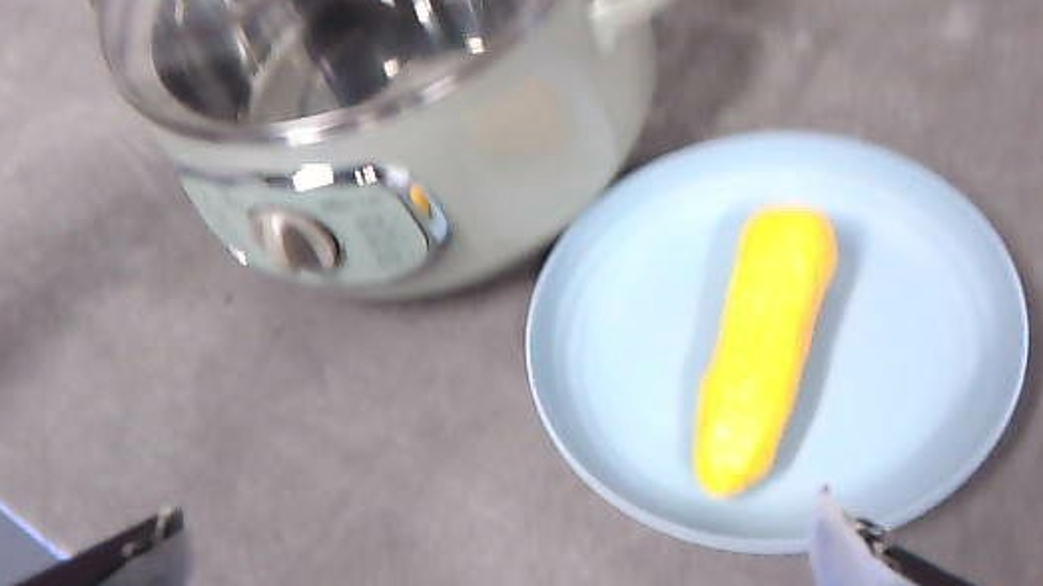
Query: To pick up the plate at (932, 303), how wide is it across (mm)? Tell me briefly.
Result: The estimated width of the plate at (932, 303) is 199 mm.
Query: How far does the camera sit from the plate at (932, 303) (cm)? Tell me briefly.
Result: In this image, the depth of the plate at (932, 303) is roughly 37.7 cm.
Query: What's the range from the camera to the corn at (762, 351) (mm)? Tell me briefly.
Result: The corn at (762, 351) lies at roughly 355 mm from the camera.
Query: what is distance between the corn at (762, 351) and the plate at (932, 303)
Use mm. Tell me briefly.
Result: Going straight from the corn at (762, 351) to the plate at (932, 303) covers 82 mm.
